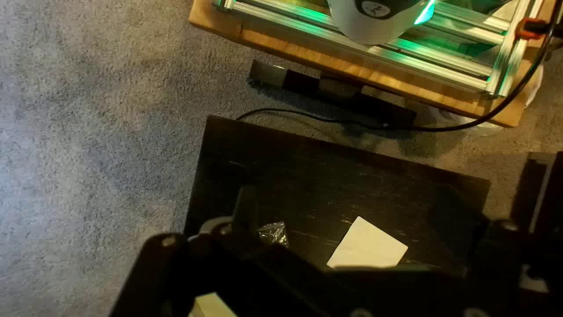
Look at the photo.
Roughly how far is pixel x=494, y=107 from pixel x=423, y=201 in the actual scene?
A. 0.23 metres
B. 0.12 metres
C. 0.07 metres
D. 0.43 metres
D
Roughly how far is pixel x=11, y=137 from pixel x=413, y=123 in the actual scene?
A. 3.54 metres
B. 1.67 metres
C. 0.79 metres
B
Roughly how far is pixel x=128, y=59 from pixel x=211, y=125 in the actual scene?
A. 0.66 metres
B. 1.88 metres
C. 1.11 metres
A
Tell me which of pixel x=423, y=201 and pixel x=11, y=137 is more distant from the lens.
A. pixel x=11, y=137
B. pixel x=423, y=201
A
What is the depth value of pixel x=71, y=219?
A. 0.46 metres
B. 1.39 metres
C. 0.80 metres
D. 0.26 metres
B
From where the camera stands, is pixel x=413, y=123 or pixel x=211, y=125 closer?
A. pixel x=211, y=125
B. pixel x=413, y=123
A
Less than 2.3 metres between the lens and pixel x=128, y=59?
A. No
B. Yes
B
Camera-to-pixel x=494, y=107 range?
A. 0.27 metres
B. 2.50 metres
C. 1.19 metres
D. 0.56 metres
D
